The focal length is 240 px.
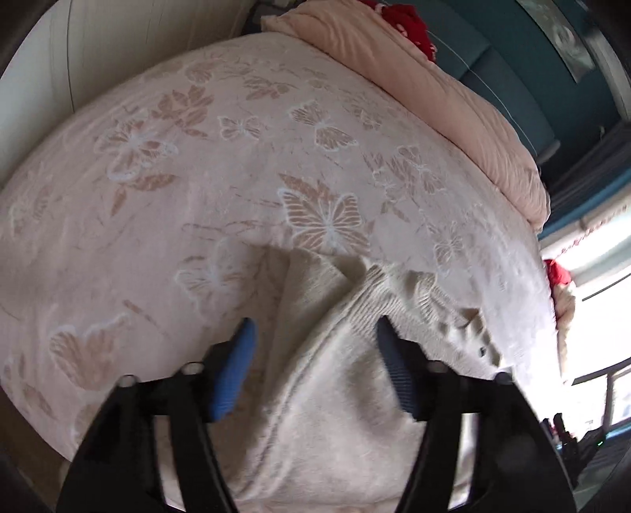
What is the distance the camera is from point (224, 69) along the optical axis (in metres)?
0.33

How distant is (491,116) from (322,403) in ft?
4.71

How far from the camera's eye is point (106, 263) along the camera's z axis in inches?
6.01

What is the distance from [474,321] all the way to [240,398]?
0.37 metres

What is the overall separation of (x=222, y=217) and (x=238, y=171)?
2.62 inches

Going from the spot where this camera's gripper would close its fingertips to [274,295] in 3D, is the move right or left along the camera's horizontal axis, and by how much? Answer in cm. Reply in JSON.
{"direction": "left", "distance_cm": 3.8}

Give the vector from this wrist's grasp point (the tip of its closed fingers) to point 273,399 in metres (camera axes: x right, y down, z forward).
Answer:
(-0.030, 0.068, 0.023)

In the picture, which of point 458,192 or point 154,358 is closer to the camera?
point 154,358

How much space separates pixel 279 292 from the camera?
8.87 inches

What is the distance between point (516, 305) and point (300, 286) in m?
0.68

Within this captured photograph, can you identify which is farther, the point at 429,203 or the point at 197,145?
the point at 429,203

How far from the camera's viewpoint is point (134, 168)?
0.636 ft

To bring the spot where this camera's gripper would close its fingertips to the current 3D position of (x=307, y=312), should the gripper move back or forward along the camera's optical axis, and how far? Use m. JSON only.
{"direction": "forward", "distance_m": 0.071}

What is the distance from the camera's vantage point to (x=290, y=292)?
0.685 feet

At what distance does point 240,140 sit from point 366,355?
0.946 ft

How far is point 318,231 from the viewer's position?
0.908ft

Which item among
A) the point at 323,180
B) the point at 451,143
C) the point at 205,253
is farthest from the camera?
the point at 451,143

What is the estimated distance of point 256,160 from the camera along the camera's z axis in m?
0.28

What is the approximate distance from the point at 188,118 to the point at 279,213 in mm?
186

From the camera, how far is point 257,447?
132mm

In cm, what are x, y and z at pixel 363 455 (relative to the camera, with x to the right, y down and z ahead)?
(4.3, 18.1, 16.5)

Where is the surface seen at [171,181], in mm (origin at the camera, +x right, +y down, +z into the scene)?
(-149, -78, 211)

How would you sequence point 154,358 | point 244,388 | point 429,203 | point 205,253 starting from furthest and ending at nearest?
point 429,203 → point 205,253 → point 244,388 → point 154,358

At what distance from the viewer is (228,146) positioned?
0.864 ft

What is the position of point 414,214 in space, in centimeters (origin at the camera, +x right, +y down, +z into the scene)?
(16.9, -7.4, 39.0)

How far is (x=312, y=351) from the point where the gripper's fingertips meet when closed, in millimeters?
62

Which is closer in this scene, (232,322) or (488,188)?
(232,322)
